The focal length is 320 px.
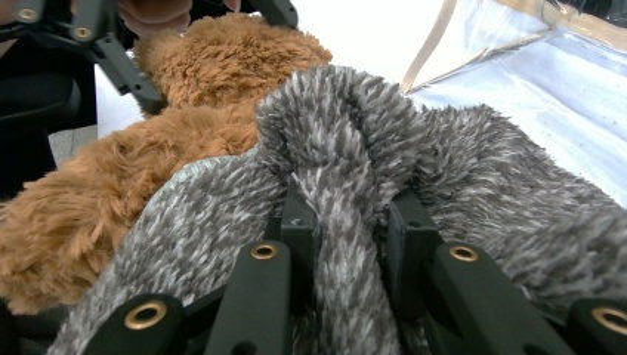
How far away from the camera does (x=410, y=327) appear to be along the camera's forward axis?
0.078 metres

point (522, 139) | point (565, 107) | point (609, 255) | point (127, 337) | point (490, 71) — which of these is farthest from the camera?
point (490, 71)

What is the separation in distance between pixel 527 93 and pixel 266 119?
0.300 m

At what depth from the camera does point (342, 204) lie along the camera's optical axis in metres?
0.077

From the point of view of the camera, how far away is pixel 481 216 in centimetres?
8.9

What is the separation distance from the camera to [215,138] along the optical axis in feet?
0.486

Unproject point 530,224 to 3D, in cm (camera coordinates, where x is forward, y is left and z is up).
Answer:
(8.4, -5.7, -1.2)

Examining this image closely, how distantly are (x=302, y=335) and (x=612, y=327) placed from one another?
5.5 cm

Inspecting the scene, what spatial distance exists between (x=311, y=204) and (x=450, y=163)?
0.147 feet

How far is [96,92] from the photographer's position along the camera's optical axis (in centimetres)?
39.1

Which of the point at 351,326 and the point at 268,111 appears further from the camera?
the point at 268,111

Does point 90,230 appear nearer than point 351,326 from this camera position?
No

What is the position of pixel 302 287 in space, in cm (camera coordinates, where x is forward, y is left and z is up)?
(7.4, 0.2, -2.5)

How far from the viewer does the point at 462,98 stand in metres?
0.301

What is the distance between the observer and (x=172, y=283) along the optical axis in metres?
0.080

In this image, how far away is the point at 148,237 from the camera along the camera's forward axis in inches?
3.39

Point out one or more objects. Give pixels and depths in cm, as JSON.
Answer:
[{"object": "sweater", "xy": [348, 170], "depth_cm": 8.2}]

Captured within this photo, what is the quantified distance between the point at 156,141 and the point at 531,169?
0.447ft
